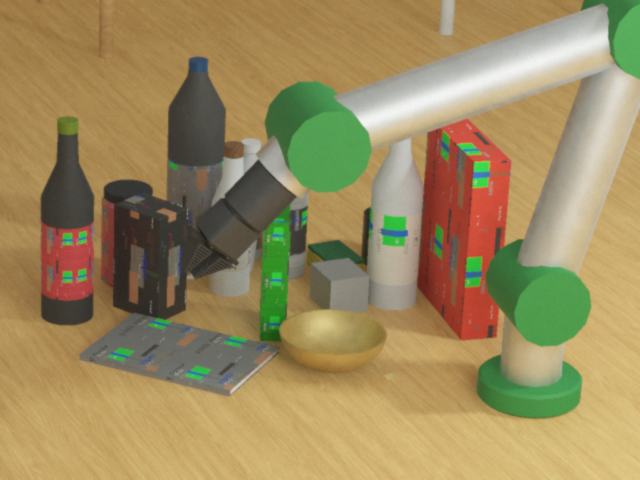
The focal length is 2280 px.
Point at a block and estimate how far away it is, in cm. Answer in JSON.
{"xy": [339, 285], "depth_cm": 334.4}
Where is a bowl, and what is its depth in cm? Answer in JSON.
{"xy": [332, 339], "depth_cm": 325.6}
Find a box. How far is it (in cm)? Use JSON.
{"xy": [275, 276], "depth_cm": 323.1}
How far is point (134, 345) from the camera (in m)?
3.21
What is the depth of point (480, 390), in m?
3.12
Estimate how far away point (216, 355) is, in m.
3.20
